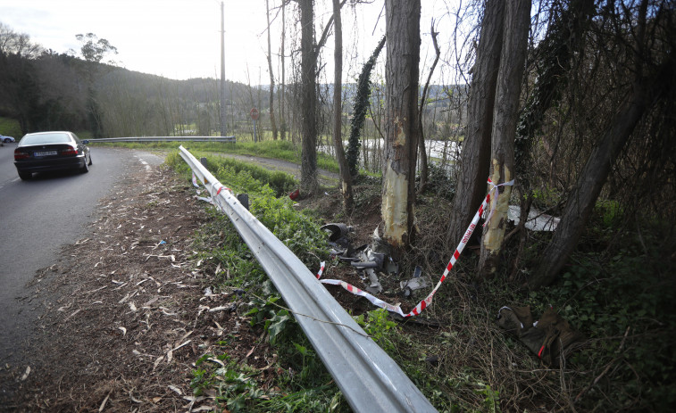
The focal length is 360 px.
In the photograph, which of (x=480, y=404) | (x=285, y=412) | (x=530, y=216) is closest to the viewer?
(x=285, y=412)

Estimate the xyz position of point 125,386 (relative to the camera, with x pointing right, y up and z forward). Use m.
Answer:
(-1.31, -1.11, 2.21)

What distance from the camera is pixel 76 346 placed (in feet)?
8.45

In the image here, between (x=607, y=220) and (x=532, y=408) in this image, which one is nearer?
(x=532, y=408)

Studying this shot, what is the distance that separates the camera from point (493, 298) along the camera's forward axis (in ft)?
12.1

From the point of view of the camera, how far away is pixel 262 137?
26375mm

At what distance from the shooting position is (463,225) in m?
4.41

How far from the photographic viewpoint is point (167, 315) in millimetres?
3006

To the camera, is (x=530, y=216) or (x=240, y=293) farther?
(x=530, y=216)

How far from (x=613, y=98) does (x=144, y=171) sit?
1147 cm

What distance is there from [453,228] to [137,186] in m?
7.39

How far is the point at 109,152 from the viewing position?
741 inches

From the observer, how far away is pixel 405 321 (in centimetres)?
348

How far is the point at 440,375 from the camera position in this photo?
271cm

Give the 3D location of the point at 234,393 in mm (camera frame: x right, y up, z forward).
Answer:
(-629, -1138, 2172)

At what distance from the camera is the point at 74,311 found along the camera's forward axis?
3.05 metres

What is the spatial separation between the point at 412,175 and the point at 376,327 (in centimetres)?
259

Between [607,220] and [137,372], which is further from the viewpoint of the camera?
[607,220]

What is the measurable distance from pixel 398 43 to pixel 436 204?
2.39 m

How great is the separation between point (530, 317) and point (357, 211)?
4353 millimetres

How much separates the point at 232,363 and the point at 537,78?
4.38 metres

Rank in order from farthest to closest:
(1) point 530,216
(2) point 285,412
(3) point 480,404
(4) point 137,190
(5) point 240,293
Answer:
(4) point 137,190
(1) point 530,216
(5) point 240,293
(3) point 480,404
(2) point 285,412

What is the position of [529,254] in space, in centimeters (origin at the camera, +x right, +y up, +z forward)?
(205, -52, 382)
